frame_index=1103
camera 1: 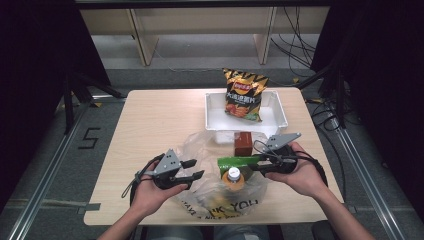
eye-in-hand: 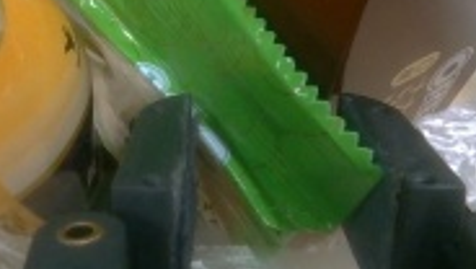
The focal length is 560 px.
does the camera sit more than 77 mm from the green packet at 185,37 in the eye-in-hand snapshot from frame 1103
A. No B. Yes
B.

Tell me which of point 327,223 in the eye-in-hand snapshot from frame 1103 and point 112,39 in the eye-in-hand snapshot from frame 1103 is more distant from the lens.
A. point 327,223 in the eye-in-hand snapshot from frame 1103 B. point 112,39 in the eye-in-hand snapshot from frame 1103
B.

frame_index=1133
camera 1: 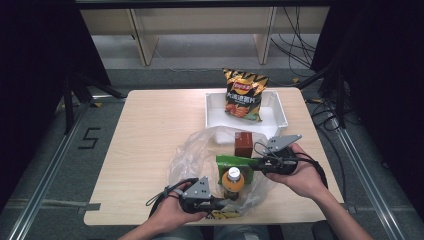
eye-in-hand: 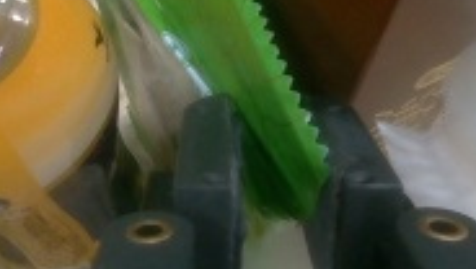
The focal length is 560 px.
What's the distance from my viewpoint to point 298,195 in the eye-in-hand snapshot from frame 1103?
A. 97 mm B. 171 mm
A.

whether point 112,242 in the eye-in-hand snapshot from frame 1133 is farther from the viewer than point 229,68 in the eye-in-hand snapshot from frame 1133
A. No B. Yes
A.

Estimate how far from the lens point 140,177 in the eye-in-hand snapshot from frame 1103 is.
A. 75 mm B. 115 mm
A.

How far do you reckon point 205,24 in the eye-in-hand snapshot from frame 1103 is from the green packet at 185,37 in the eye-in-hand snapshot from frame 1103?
9 mm

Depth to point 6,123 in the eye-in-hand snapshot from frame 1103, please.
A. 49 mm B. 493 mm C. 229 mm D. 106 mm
D.

